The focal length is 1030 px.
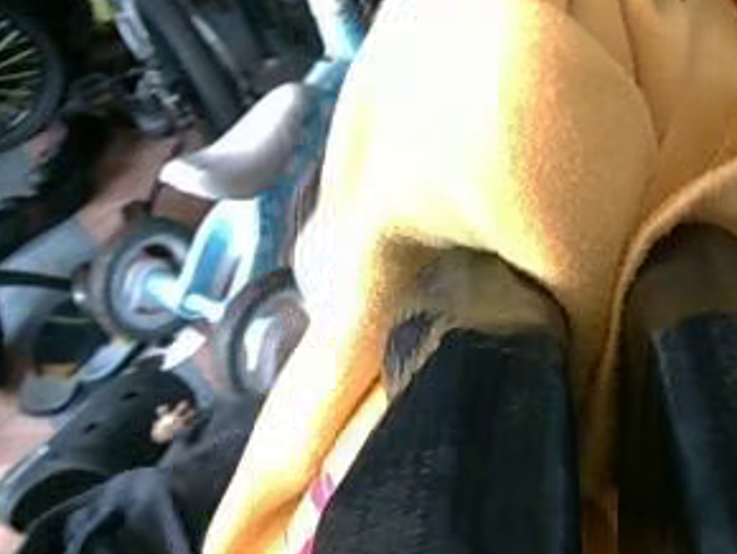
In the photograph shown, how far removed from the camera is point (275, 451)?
0.132 meters

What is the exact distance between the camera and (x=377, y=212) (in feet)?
0.319

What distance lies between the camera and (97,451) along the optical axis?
1247mm

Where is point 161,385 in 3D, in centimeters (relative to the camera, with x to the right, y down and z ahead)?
(-24.7, 12.9, 129.6)

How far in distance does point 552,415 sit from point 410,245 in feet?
0.098

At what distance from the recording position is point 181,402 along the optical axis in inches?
50.87

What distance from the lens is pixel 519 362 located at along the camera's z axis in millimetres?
68

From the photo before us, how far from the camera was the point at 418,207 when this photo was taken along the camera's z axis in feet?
0.295

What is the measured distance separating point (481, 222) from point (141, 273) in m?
1.368

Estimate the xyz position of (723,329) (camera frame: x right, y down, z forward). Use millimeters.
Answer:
(24, 4, 67)

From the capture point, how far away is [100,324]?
1415 millimetres

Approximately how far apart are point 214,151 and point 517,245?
1.239 metres

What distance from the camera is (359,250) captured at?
0.330 feet

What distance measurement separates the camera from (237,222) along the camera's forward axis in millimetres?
1328

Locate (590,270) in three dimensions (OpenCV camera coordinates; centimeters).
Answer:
(1.7, 0.0, 7.6)

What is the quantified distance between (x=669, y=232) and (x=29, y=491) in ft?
4.146
